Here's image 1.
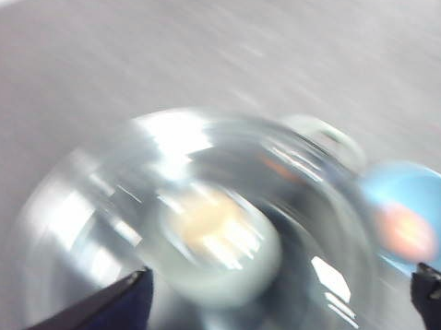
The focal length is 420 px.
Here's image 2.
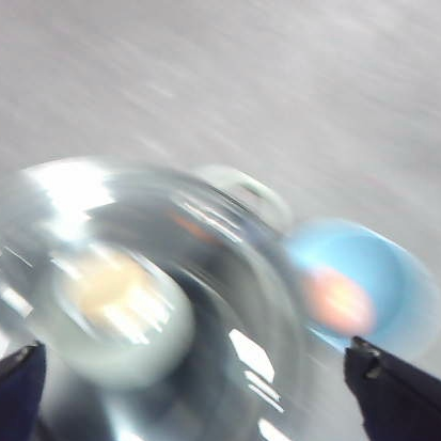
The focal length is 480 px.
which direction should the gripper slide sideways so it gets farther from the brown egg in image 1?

left

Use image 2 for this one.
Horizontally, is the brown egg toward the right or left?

right

